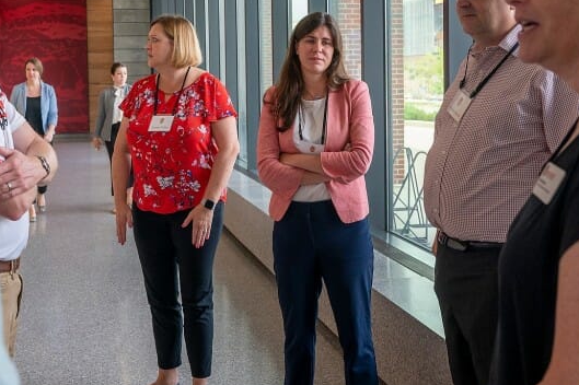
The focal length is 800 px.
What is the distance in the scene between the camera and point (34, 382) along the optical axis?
13.3ft

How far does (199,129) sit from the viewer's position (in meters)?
3.54

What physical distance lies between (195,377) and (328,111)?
4.47 feet

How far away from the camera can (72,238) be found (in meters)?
7.62

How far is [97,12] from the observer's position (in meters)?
19.4

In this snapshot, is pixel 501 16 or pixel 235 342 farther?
pixel 235 342

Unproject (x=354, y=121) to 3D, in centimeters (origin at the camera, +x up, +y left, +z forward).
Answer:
(29, -26, 331)

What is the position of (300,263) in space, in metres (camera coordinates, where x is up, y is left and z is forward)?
(-0.28, -0.04, 3.21)

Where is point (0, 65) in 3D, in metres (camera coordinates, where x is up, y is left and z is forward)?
(3.17, 7.22, 19.15)

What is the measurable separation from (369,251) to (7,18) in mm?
17932

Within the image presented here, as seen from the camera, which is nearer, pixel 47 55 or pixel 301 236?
pixel 301 236

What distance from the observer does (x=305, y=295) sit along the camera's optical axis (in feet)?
10.7

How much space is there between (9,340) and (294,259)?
3.72 ft

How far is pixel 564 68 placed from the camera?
51.6 inches

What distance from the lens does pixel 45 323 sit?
5029mm

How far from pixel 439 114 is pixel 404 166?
237 cm

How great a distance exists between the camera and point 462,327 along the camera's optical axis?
2.44 m

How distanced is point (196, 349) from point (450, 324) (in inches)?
58.7

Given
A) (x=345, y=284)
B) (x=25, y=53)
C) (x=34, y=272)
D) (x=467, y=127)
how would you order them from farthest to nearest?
(x=25, y=53)
(x=34, y=272)
(x=345, y=284)
(x=467, y=127)

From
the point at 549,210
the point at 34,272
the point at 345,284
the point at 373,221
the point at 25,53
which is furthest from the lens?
the point at 25,53

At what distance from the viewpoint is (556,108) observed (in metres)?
2.29

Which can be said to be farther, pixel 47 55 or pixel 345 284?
pixel 47 55

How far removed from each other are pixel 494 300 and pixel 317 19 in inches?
59.0
